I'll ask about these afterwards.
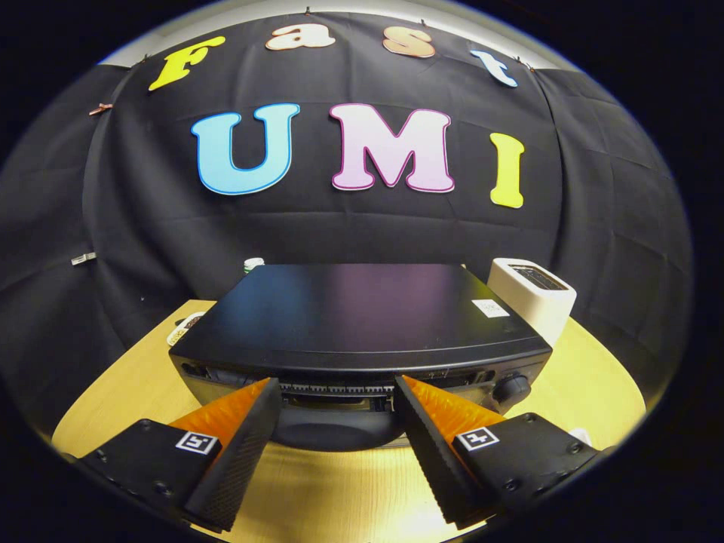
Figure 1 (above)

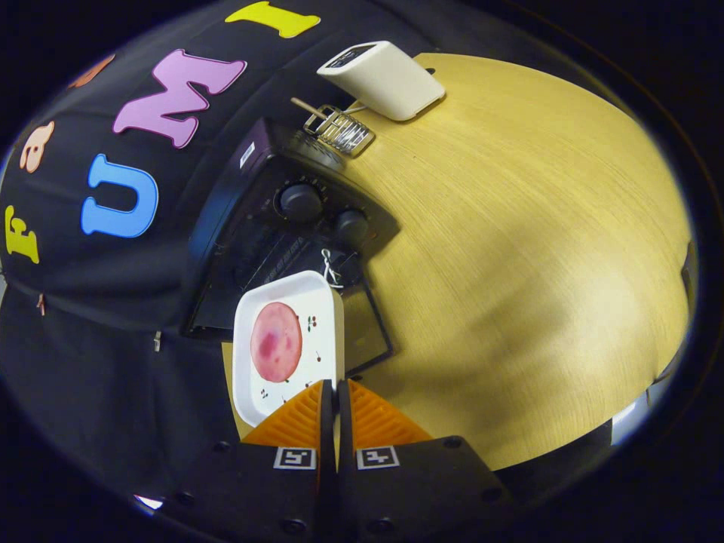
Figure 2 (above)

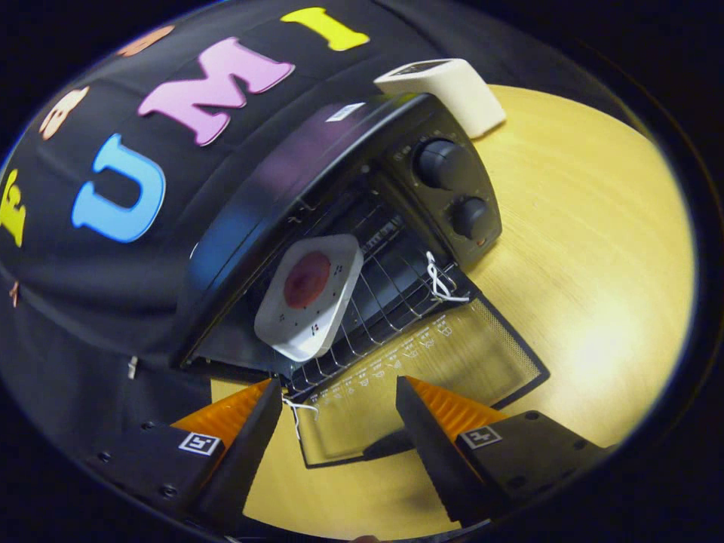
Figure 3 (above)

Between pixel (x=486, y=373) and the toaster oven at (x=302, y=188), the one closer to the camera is the toaster oven at (x=302, y=188).
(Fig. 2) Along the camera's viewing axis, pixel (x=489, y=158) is 244 millimeters out.
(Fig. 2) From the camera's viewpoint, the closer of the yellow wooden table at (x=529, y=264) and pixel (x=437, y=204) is the yellow wooden table at (x=529, y=264).
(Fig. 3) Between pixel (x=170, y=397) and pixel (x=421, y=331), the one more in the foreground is pixel (x=421, y=331).
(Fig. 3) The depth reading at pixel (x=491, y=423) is 70 millimeters.
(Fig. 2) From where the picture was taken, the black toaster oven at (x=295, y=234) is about 240 millimeters away.
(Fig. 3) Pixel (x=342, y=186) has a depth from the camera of 129 millimeters.
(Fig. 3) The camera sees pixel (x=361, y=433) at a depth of 228 millimeters.
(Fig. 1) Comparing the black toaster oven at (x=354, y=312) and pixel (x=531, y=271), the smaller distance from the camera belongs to the black toaster oven at (x=354, y=312).
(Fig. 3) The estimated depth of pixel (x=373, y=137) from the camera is 119 millimeters.
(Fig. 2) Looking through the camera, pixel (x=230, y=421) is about 642 millimeters away.
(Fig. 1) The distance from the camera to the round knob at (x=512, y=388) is 157 millimeters.
